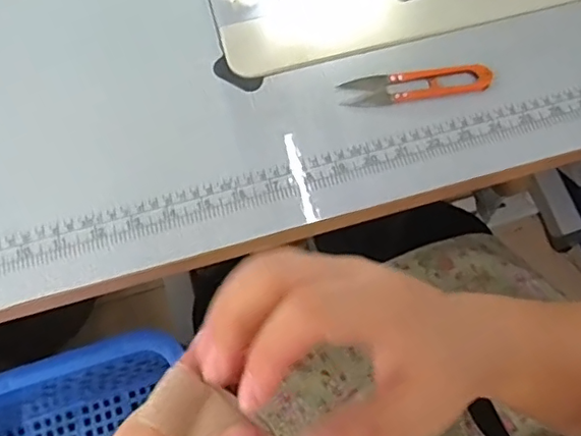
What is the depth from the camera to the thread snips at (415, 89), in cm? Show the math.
Opposite edges: (341, 96), (493, 76)
Actual size across the line of sight: about 12.0 cm
Size in the image = sqrt((493 - 341)^2 + (96 - 76)^2) = 153 px
Focal length: about 570 px
Depth = focal length * actual size / size in the image = 570 * 12.0 / 153 = 44.7 cm
